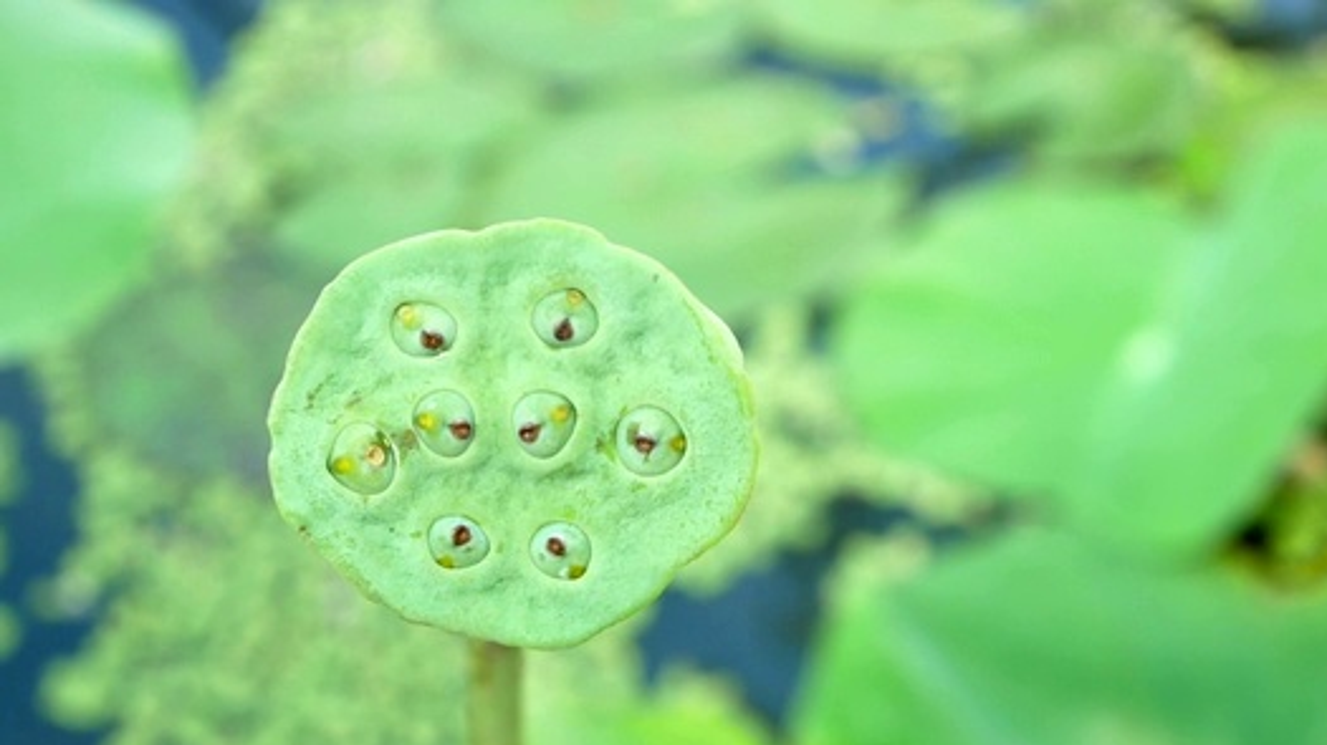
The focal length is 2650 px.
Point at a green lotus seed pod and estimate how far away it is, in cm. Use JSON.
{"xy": [511, 433], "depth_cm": 37.8}
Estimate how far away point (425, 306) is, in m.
0.38
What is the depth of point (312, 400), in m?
0.38
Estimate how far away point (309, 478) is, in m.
0.38
